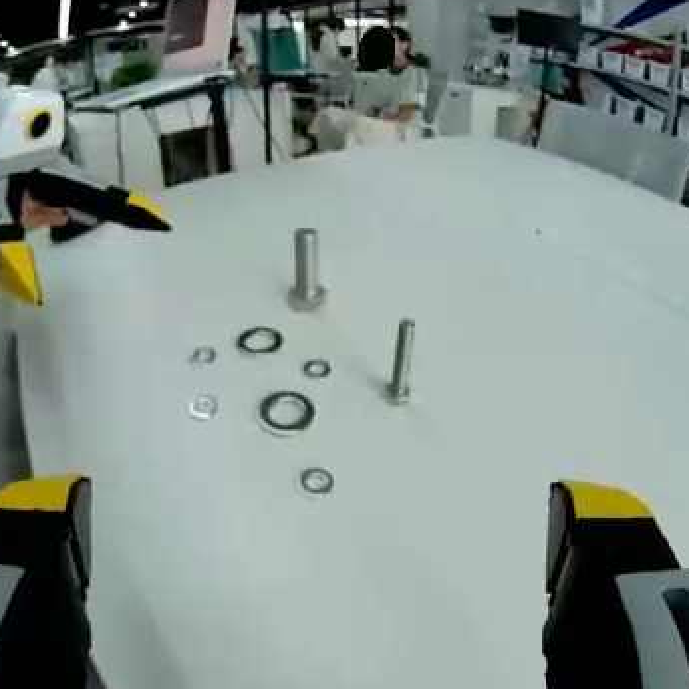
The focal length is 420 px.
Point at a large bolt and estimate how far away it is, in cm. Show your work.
Location: (308, 292)
Opposite edges: (306, 229), (306, 310)
Span in the image = 310 - 229 = 81 px
Physical span ≈ 6.8 cm
Depth = focal length × physical span / span in the image = 420 × 6.8 / 81 = 35.3 cm
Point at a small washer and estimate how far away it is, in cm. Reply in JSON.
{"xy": [263, 340], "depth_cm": 32.2}
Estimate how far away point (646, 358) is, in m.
0.277
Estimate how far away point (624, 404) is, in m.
0.240
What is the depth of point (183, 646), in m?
0.135
